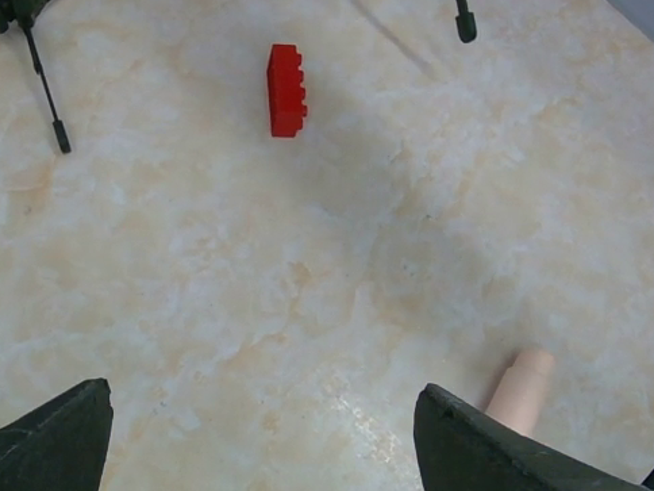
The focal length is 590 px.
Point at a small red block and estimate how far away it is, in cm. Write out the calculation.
Location: (284, 73)
Edge pixels: (283, 43), (290, 137)
Span in pixels = √((290 - 283)² + (137 - 43)²) = 94 px
Physical span ≈ 7.2 cm
Depth = focal length × physical span / span in pixels = 590 × 7.2 / 94 = 45.2 cm
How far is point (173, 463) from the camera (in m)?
0.39
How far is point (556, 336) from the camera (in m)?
0.45
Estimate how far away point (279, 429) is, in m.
0.40
